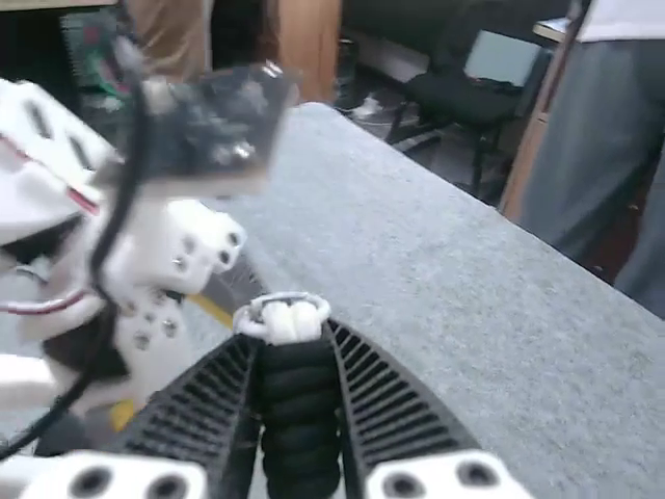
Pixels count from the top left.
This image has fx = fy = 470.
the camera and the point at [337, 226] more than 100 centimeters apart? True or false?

false

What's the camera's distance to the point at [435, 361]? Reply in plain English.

Along the camera's viewing axis, the point at [435, 361] is 0.435 meters out.

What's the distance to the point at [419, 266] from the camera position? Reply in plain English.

The depth of the point at [419, 266] is 0.536 meters.

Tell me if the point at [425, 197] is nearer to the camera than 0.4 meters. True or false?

false

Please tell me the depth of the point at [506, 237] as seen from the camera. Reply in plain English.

The point at [506, 237] sits 0.588 meters from the camera.

